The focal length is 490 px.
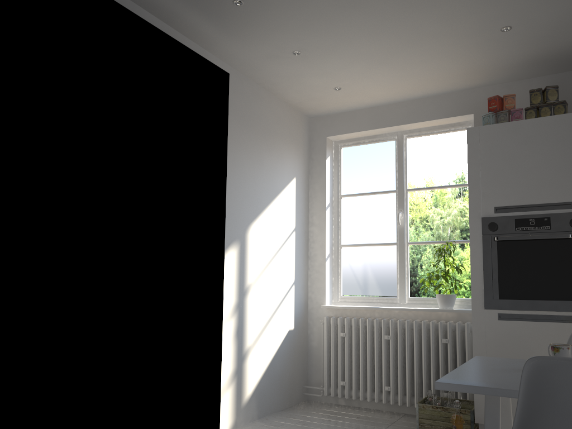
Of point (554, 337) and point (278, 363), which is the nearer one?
point (554, 337)

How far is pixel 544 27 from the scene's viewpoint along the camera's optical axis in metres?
3.01

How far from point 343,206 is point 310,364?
147cm

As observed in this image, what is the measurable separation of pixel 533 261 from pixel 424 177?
9.22m

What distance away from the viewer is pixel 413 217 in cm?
1193

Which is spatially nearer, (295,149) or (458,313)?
(458,313)

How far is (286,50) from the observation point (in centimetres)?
335

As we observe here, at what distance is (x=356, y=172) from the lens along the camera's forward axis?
457 centimetres

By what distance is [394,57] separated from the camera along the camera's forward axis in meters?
3.43

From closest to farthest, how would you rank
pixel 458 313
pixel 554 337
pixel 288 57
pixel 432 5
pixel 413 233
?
pixel 432 5 < pixel 554 337 < pixel 288 57 < pixel 458 313 < pixel 413 233

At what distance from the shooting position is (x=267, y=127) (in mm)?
4007

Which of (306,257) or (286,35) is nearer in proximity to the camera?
(286,35)

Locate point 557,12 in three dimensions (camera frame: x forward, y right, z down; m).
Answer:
(2.85, 1.56, -1.28)

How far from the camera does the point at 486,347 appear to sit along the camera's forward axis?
3221mm

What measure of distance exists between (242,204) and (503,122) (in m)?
1.91

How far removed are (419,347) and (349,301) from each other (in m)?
0.80

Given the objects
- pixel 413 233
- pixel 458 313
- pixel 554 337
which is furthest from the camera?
pixel 413 233

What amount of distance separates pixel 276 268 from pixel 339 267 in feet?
2.54

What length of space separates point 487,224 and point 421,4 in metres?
1.44

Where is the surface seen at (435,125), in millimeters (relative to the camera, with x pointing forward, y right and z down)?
(4213, 1272, -918)

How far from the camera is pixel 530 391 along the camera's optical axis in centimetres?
139

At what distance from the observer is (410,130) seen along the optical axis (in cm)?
432

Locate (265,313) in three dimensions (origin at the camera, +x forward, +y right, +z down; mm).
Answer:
(3846, -163, 616)
